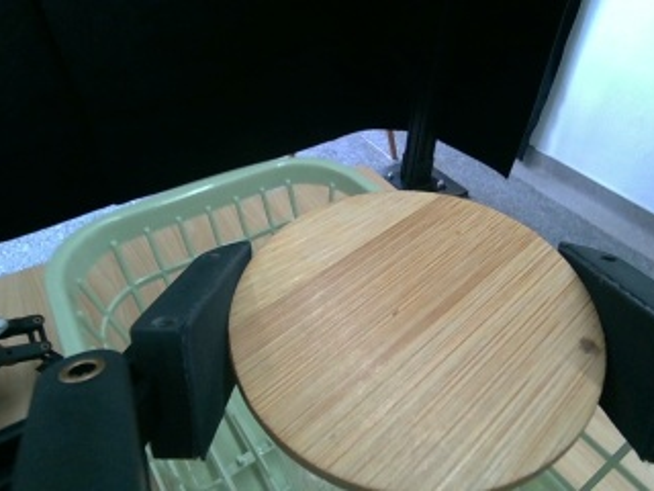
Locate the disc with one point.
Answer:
(417,338)

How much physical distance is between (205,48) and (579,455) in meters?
1.185

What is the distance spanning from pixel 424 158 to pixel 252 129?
637 millimetres

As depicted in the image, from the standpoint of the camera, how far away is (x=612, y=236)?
5.032 ft

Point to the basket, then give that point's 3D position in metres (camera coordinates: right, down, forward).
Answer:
[176,219], at (-0.111, -0.019, 0.341)

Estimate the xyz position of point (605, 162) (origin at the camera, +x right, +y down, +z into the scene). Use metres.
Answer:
(1.076, -0.320, 1.623)

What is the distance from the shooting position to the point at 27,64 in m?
0.989

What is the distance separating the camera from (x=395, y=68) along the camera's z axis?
4.956ft

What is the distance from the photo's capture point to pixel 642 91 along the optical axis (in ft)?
4.726

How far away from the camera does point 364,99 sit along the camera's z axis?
5.065 feet

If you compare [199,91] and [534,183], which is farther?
[534,183]

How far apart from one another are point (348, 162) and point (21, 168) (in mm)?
1162

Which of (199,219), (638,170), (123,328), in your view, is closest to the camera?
(123,328)

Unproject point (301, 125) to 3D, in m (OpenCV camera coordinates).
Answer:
(-0.080, -0.389, 1.456)

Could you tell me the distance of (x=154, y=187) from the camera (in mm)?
1294

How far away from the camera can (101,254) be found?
1.032ft

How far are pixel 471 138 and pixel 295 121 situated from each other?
0.582 meters

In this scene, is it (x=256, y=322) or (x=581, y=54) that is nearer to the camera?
(x=256, y=322)

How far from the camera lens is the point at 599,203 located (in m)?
1.665
